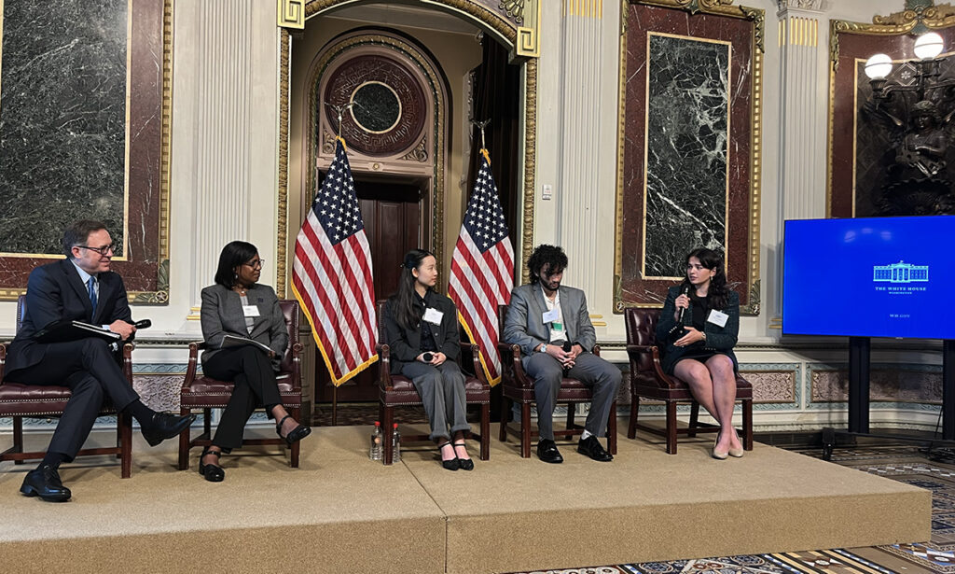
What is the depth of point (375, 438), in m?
3.980
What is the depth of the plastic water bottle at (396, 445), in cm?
394.9
